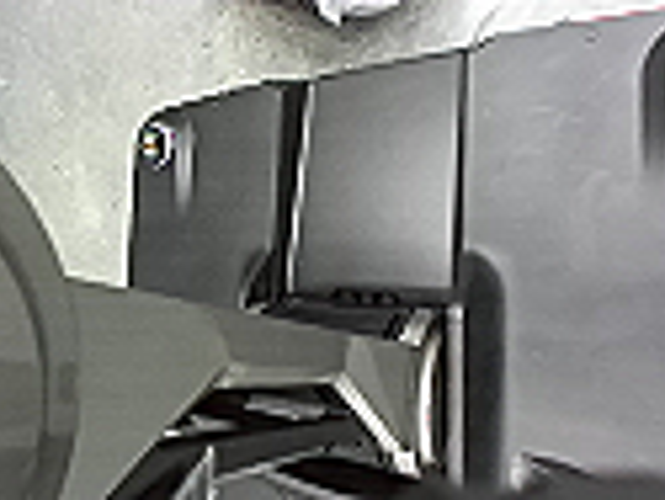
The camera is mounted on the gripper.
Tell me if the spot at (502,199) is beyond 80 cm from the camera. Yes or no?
No.
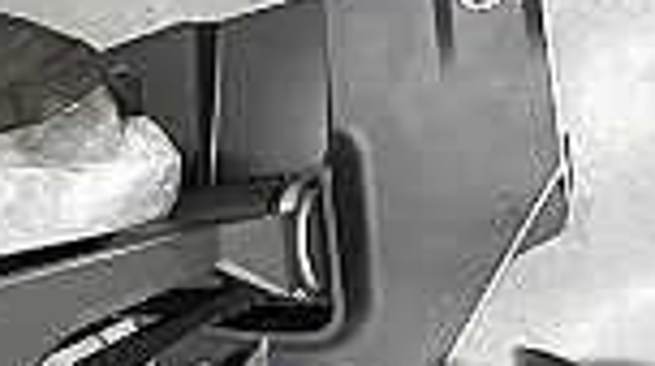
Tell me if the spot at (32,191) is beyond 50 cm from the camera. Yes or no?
No.
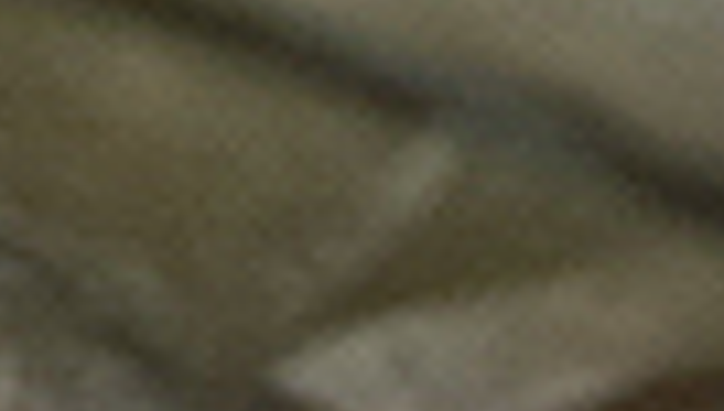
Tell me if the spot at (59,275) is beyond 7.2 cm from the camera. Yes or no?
Yes.
